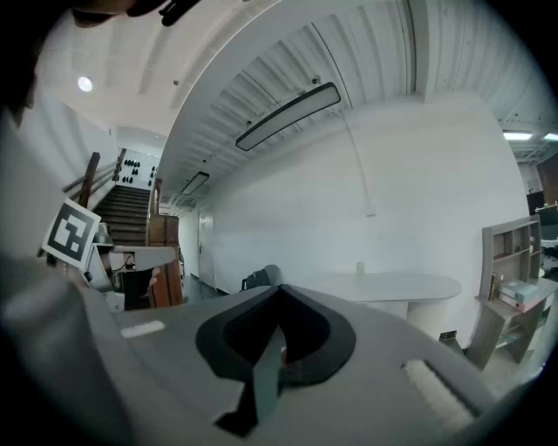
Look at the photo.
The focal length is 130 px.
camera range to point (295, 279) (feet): 4.8
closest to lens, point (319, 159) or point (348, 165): point (348, 165)
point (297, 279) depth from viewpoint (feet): 4.7
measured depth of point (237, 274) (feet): 7.0
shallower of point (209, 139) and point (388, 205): point (388, 205)
